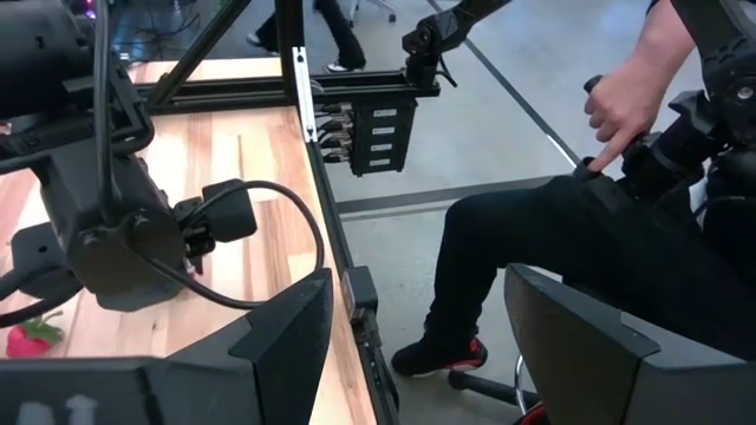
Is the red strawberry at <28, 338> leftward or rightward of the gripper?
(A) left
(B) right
(A) left
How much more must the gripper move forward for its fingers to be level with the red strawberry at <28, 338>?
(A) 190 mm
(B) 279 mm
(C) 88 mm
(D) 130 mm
(A) 190 mm
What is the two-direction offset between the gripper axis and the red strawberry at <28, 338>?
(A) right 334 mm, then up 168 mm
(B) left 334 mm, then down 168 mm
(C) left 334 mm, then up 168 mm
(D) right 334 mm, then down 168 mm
(B) left 334 mm, then down 168 mm
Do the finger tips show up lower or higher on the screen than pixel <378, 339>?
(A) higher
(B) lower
(A) higher
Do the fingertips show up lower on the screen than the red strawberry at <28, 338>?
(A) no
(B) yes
(A) no
